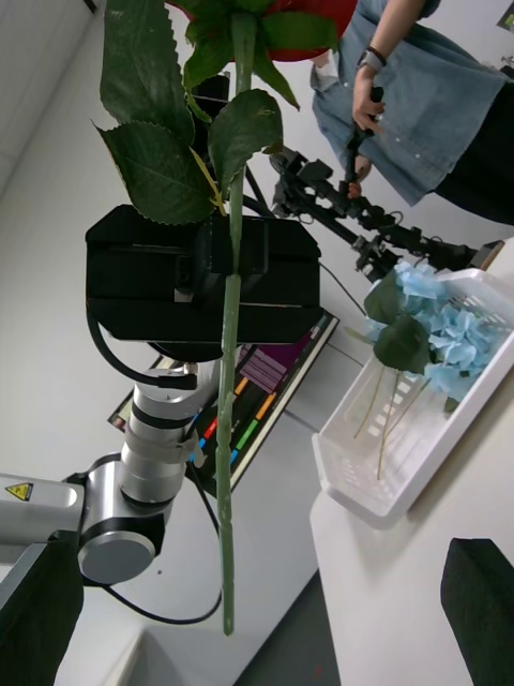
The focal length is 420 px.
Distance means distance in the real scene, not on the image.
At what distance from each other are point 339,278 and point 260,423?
97.2 cm

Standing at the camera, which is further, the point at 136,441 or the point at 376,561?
the point at 376,561

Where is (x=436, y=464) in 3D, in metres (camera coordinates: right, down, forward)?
(0.240, 0.156, 0.543)

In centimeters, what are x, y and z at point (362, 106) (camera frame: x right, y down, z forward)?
(30.9, -66.3, 116.4)

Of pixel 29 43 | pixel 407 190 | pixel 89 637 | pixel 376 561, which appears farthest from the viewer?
pixel 89 637

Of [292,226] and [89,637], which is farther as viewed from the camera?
[89,637]

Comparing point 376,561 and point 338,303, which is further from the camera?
point 338,303

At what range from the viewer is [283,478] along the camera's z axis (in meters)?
2.506

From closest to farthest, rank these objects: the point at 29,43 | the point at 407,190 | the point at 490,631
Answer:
the point at 490,631, the point at 407,190, the point at 29,43

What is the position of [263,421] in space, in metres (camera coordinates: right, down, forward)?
(0.059, 0.366, 2.001)

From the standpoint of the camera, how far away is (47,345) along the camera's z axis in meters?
2.397

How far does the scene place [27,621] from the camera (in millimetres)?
80

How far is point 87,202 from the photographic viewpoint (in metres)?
2.383

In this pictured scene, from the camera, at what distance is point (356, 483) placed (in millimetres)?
645

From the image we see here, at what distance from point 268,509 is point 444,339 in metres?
2.178

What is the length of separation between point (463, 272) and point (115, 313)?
0.534m

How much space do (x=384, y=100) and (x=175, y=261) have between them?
1.565 meters

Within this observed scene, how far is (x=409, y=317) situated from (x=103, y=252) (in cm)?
51.8

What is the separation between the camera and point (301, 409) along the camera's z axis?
2.357 m

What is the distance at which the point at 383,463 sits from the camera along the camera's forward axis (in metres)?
0.725

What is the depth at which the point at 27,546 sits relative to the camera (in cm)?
42.1

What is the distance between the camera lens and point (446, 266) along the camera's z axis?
3.364ft

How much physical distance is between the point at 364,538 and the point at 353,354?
5.736 feet
